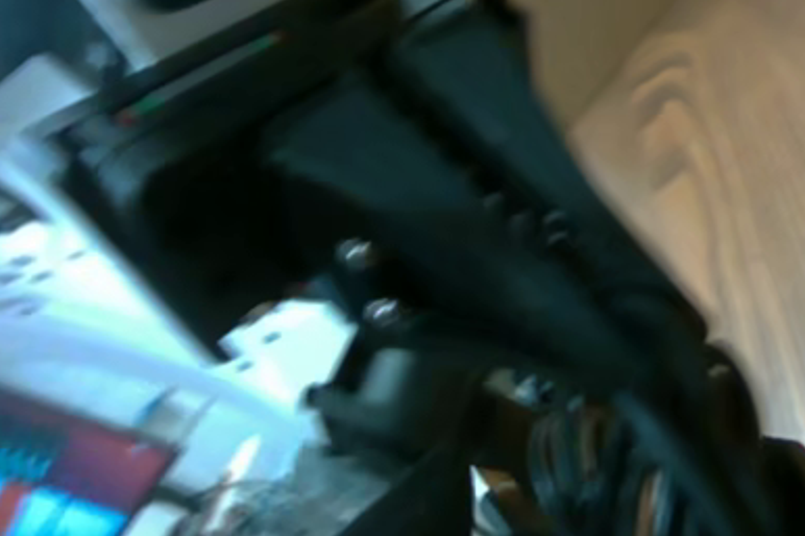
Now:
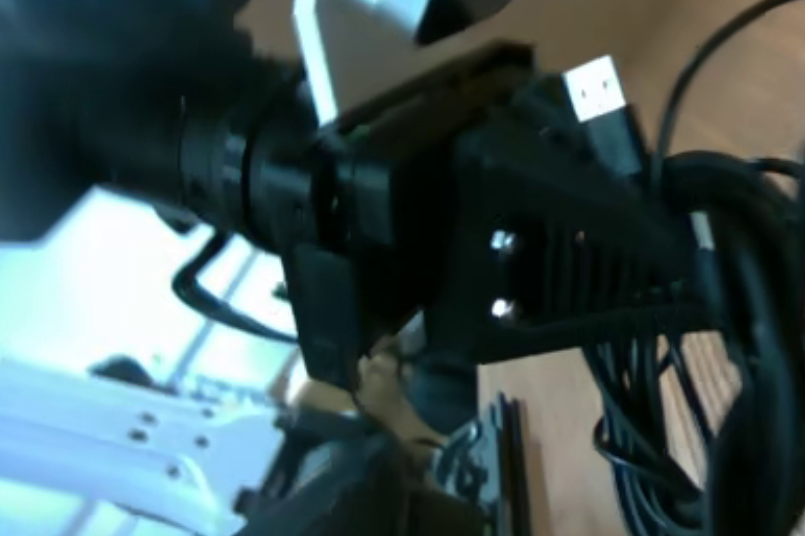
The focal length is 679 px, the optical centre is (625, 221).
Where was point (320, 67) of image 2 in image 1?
moved
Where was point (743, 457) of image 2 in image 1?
moved
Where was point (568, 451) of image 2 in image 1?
hidden
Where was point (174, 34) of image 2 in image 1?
moved
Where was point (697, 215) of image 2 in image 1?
moved
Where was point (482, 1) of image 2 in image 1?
moved
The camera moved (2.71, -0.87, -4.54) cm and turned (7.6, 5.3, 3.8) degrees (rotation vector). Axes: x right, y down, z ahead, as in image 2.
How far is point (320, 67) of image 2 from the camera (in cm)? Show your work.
Match in image 1: it moved, so can't triangulate
Depth ≈ 14.8 cm
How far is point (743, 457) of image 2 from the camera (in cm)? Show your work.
Match in image 1: it moved, so can't triangulate
Depth ≈ 13.4 cm
